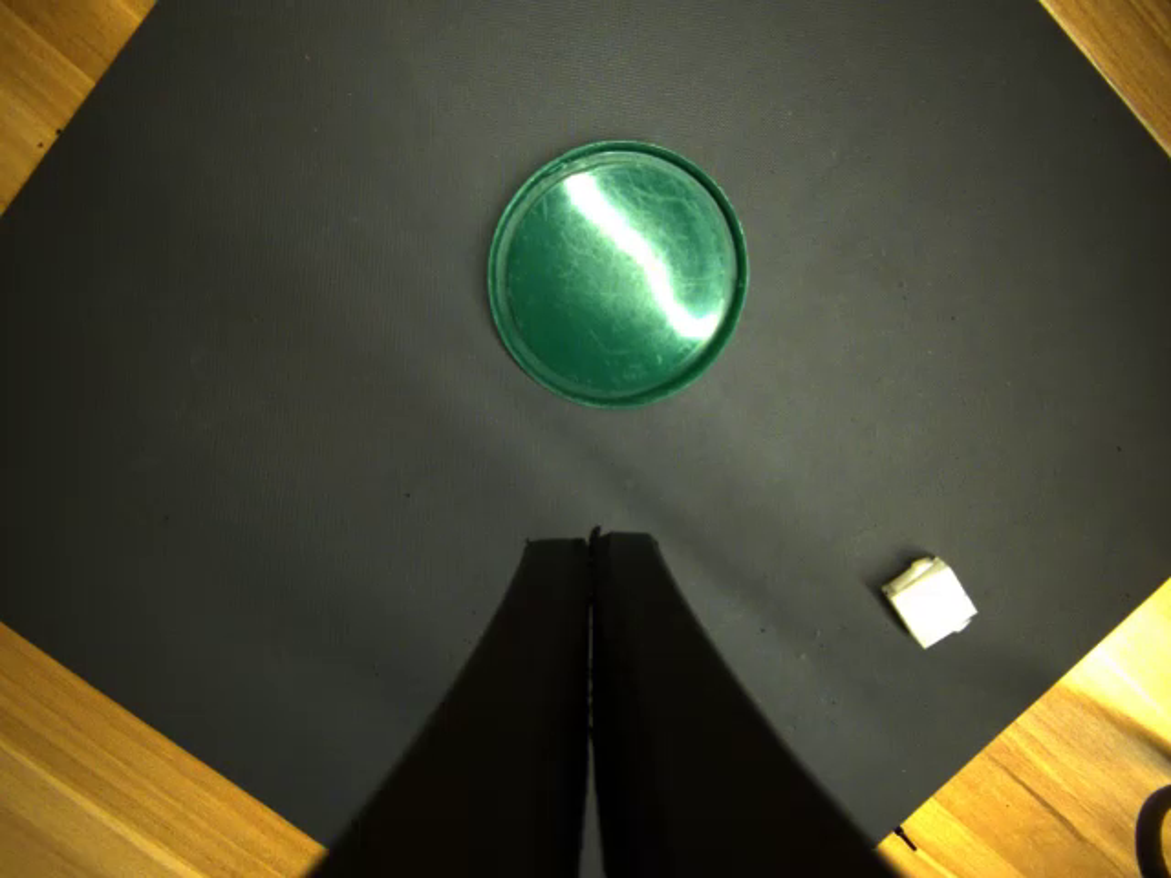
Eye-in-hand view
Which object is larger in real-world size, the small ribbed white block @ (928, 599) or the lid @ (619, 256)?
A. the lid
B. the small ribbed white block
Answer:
A
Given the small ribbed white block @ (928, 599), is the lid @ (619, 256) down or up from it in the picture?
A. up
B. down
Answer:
A
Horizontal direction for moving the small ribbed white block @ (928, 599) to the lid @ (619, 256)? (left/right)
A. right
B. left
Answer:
B
